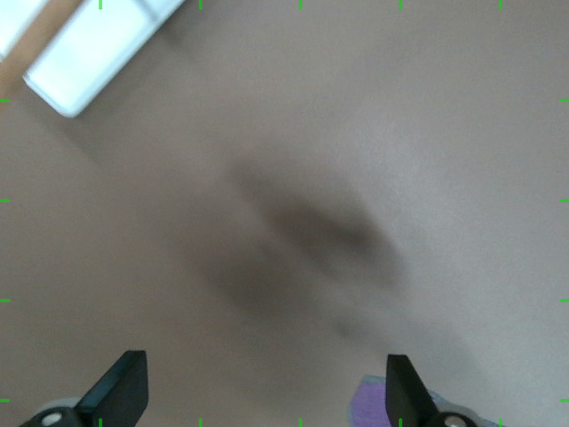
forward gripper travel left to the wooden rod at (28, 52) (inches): 2.6
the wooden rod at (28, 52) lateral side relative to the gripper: left
